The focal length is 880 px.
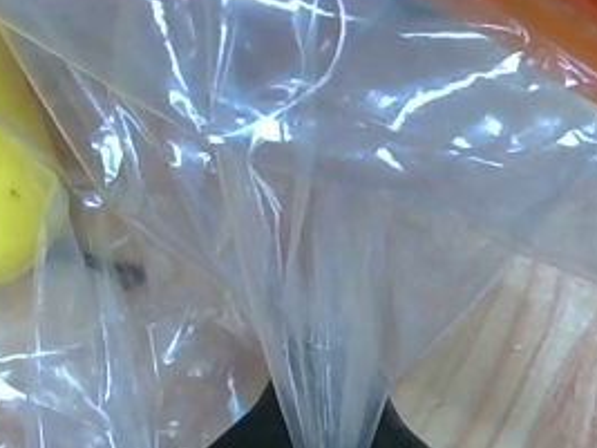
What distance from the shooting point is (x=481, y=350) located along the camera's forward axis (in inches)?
6.65

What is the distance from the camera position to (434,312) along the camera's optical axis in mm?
169

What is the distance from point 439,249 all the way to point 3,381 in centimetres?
9.0

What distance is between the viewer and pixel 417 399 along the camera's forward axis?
0.168 metres

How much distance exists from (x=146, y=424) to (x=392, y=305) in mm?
53

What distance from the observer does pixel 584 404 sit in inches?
6.48

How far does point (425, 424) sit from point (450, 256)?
0.108 ft

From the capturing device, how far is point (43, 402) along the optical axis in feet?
0.570

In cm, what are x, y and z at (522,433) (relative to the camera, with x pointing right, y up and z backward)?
(4.3, -4.0, -16.5)

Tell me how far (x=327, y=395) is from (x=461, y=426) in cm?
5.9

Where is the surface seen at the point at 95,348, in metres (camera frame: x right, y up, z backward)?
(-0.040, -0.025, -0.174)

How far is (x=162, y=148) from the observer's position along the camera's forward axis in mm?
161

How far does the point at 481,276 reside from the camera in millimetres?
170

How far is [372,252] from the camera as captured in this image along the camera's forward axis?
0.159m

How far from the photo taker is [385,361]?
16.6 cm

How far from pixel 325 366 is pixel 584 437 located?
0.063 meters

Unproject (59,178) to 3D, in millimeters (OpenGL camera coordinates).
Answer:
(-45, 9, -168)
